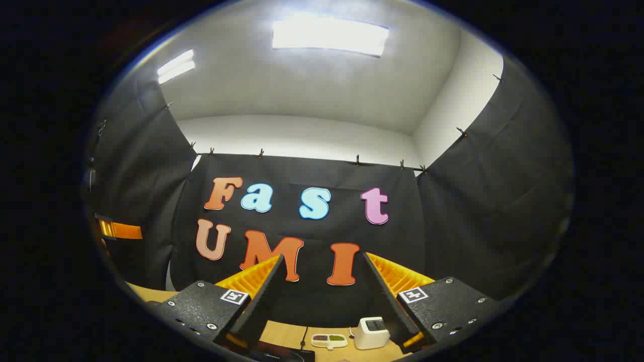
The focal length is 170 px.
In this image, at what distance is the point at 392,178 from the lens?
3.289 feet

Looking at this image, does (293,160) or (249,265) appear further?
(293,160)

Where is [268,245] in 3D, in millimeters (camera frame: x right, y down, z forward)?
(-249, 267, 752)

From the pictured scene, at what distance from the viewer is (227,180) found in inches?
36.56

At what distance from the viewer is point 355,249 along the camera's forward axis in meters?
0.76

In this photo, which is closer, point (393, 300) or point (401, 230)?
point (393, 300)

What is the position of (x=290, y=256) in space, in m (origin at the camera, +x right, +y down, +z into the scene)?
(-0.136, 0.321, 0.729)

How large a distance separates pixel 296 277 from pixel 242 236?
1.197ft

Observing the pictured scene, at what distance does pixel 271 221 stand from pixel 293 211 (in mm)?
129

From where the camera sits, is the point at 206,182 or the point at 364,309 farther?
the point at 206,182

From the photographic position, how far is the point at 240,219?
2.680 feet

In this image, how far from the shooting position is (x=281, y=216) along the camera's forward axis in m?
0.83

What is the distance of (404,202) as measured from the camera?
91.8cm

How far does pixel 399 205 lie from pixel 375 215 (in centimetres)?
19.0

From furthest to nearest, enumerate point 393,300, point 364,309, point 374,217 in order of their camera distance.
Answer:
point 374,217 → point 364,309 → point 393,300

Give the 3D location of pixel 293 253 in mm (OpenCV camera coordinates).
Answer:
(-125, 305, 736)

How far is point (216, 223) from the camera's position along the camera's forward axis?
0.80m

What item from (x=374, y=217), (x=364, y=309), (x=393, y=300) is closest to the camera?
(x=393, y=300)

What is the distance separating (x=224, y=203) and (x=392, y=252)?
983mm

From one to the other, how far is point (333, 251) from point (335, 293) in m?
0.25

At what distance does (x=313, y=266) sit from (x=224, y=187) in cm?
73.2

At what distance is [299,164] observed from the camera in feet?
3.27

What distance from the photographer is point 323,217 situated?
837 mm
